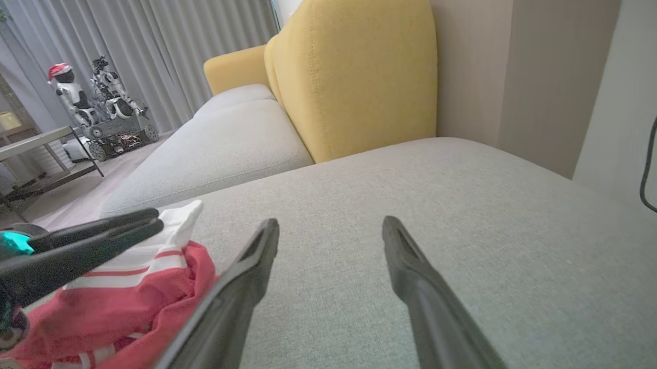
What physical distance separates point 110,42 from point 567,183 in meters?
4.25

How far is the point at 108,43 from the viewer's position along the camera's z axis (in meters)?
3.00

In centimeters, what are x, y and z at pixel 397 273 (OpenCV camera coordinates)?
(2.3, 3.0, 8.4)

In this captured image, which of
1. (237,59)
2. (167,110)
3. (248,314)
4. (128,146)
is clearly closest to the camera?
(248,314)

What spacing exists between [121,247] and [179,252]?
0.135 ft

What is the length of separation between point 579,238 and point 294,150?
1.968ft

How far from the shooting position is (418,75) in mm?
581

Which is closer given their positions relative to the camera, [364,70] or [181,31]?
[364,70]

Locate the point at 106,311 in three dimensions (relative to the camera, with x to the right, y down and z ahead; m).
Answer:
(-0.157, 0.090, 0.170)

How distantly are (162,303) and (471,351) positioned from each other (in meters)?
0.20

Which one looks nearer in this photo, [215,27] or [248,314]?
[248,314]

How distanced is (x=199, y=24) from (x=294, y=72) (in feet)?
10.86

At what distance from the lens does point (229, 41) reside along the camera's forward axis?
3.31 metres

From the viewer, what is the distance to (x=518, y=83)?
47.1 cm

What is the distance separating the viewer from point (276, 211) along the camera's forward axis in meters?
0.34

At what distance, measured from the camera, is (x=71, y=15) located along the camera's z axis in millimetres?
2816

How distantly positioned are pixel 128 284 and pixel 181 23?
152.78 inches

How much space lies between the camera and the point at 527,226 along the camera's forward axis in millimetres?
251

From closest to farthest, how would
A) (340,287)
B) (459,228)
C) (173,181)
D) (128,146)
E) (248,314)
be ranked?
(248,314) → (340,287) → (459,228) → (173,181) → (128,146)

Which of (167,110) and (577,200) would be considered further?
(167,110)

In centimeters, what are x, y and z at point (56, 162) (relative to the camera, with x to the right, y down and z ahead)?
(-278.8, -23.6, 254.2)

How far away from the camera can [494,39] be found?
1.515ft

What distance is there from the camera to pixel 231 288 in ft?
0.23
